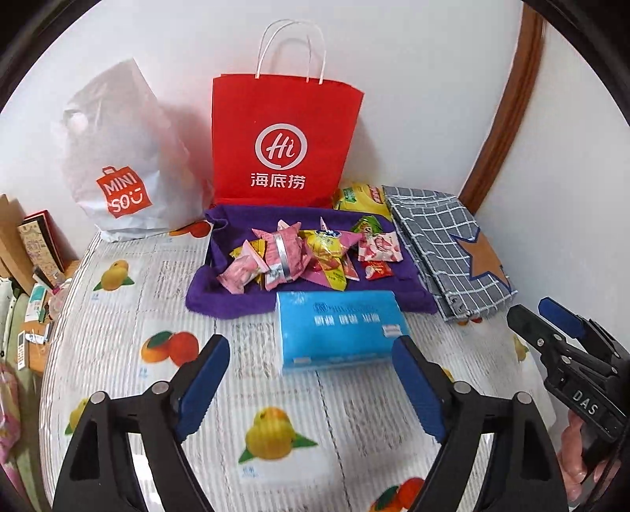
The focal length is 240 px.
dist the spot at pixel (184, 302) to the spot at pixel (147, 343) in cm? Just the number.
8.2
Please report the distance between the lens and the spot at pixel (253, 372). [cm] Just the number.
26.7
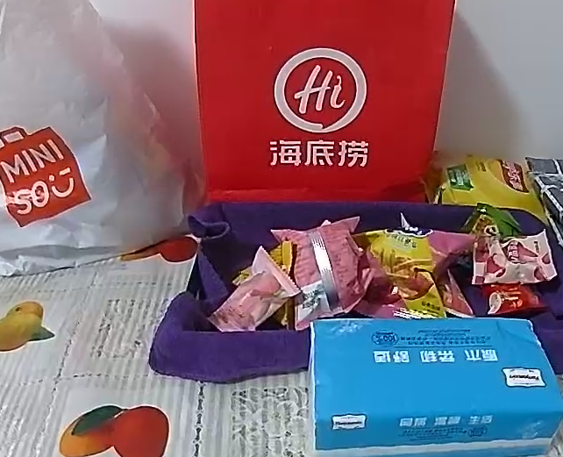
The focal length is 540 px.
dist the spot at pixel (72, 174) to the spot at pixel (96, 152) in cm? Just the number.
3.3
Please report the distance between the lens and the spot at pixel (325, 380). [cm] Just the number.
30.4
